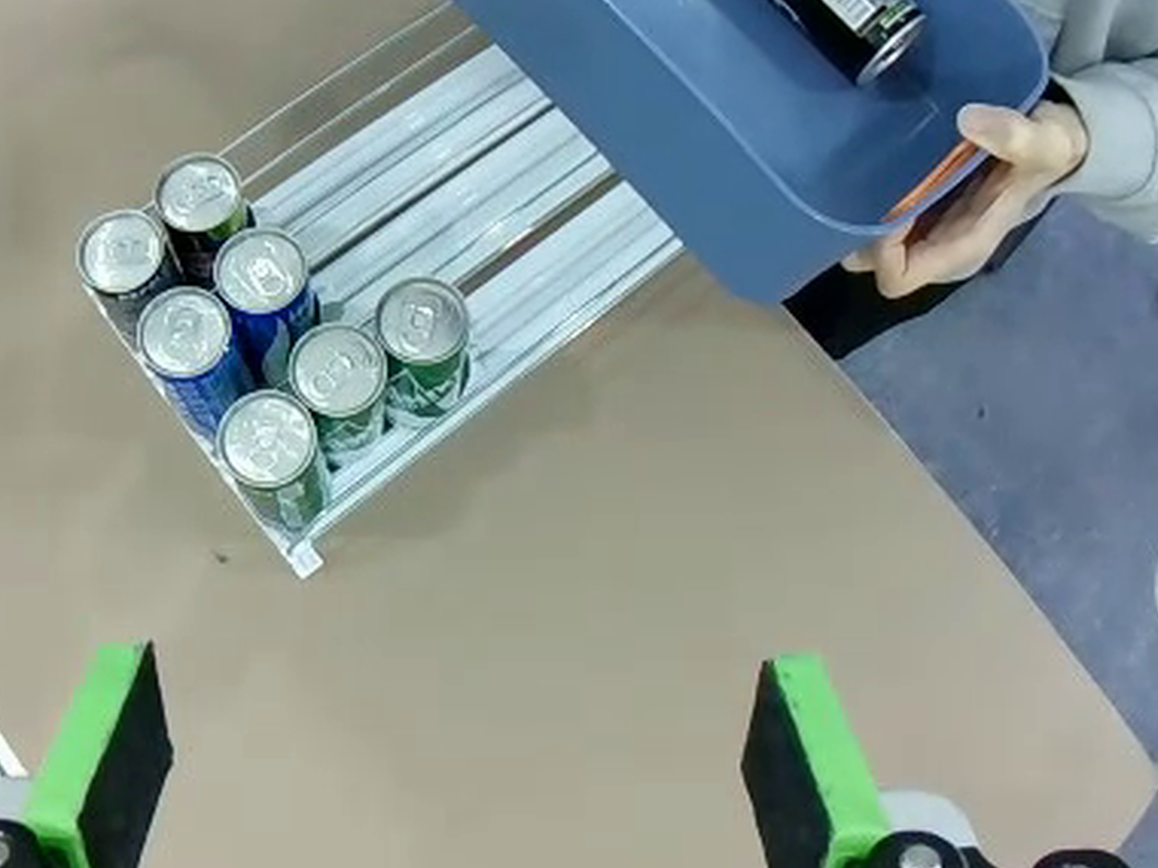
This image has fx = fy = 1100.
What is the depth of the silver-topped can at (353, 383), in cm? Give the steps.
Real size ~ 4.5 cm
Endpoints: (308, 406), (384, 368)
Apparent size = sqrt((384 - 308)**2 + (406 - 368)**2) = 85 px
Distance from the camera = focal length * real size / apparent size = 1100 * 4.5 / 85 = 58.2 cm
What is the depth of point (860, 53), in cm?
49.8
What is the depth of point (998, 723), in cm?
66.2
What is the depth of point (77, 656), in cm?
66.0
